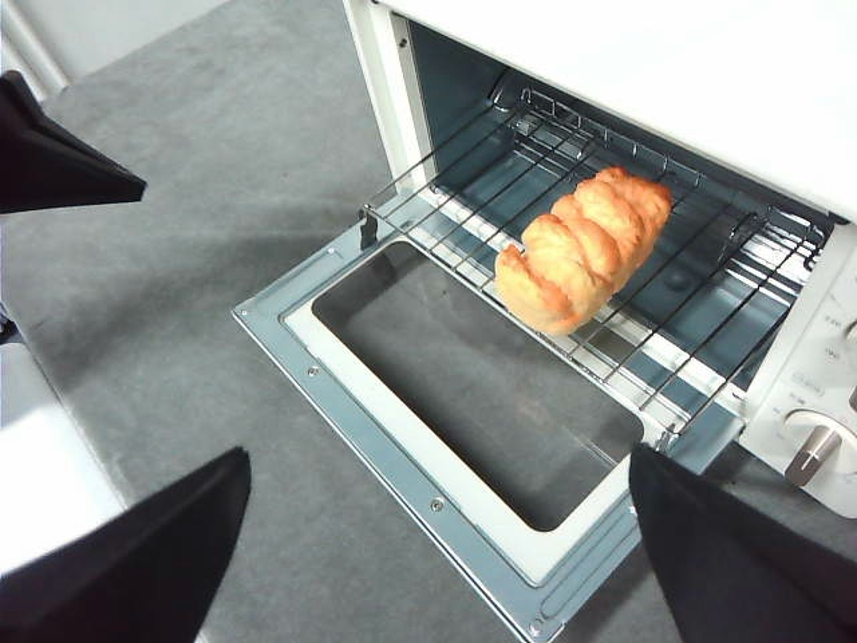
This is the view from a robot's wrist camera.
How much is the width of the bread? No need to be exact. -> around 6cm
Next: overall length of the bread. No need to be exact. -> around 11cm
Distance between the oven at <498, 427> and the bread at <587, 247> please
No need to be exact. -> around 14cm
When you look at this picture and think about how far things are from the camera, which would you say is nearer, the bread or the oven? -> the bread
